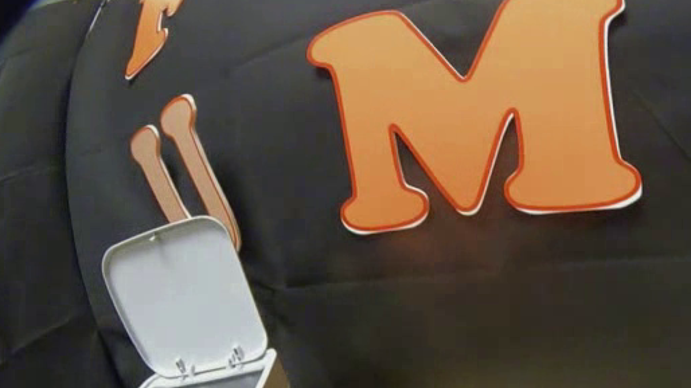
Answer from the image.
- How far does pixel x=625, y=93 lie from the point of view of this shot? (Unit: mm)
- Around 384 mm.
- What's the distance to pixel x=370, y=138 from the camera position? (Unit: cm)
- 52.2 cm or so.
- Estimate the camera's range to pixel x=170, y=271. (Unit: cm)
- It's roughly 49.8 cm from the lens.
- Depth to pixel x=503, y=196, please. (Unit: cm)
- It's roughly 46.1 cm from the lens.
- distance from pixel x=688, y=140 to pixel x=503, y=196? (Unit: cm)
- I get 22.0 cm.
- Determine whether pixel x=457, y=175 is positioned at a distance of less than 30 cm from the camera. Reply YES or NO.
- NO
